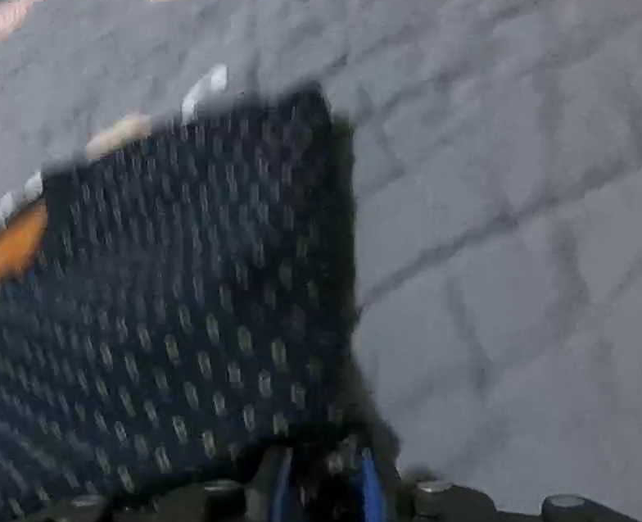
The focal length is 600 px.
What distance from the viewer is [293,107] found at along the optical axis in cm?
27.8

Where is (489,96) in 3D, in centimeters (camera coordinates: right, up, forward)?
(7.6, 7.6, 26.5)

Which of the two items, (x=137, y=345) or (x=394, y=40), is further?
(x=394, y=40)

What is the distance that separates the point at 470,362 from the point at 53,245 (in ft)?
0.759

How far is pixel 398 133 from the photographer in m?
0.275

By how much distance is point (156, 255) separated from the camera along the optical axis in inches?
9.86

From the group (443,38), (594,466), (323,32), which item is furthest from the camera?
(323,32)

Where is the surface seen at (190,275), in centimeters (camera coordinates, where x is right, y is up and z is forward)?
(-5.0, -0.5, 23.0)

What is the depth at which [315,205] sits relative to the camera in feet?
0.784

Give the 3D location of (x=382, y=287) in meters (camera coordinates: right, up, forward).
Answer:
(0.022, -0.009, 0.221)

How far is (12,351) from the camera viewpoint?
251 mm

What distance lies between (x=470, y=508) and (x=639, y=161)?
172 mm

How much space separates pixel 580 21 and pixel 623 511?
24.3 centimetres

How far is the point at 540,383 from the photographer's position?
0.561ft

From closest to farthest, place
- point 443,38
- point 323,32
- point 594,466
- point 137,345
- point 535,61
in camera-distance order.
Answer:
point 594,466
point 137,345
point 535,61
point 443,38
point 323,32

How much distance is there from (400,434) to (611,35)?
21.8 centimetres

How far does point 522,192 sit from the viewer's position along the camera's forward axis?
0.725 feet

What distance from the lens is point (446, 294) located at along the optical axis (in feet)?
0.678

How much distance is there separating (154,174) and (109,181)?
3.7 cm

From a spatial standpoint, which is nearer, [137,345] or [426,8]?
[137,345]

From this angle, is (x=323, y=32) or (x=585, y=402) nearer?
(x=585, y=402)

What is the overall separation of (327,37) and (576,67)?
0.168 m

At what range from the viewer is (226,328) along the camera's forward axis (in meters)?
0.204
